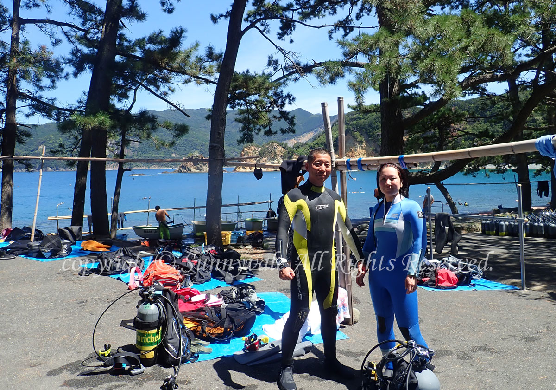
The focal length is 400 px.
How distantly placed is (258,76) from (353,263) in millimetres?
6147

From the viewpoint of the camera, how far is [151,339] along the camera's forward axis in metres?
3.43

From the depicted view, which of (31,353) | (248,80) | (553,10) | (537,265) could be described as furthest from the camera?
(248,80)

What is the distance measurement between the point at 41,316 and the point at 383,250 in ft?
13.8

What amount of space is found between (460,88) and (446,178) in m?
4.93

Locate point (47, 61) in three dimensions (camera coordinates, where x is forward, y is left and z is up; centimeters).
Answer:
(1149, 664, 382)

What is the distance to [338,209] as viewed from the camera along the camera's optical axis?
341 cm

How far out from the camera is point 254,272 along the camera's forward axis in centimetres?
748

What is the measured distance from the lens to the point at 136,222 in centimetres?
2872

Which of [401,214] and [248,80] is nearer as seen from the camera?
[401,214]

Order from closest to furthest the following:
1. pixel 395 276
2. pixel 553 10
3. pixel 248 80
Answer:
pixel 395 276 < pixel 553 10 < pixel 248 80

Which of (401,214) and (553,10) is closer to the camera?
(401,214)

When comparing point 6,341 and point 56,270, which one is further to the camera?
point 56,270

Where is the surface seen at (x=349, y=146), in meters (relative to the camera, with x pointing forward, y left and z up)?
(65.81, -11.71, 8.05)

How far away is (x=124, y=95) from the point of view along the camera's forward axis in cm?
1167

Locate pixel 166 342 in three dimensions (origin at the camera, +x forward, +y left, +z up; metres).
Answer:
(3.48, 0.97, -1.28)

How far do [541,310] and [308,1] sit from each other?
30.2 ft

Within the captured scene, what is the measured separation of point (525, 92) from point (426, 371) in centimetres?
2039

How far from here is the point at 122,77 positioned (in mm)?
10969

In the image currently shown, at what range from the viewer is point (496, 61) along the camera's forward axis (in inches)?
277

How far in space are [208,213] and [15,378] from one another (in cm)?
664

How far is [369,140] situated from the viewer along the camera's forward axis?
214ft

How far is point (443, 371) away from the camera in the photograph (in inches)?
133
